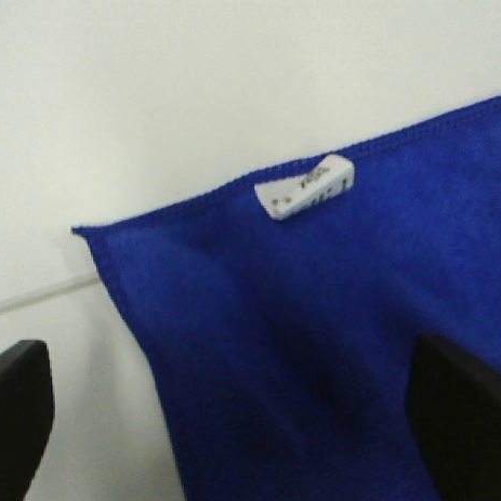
* **the small white tag @ (304, 187) distance from fingertips:** 8 cm
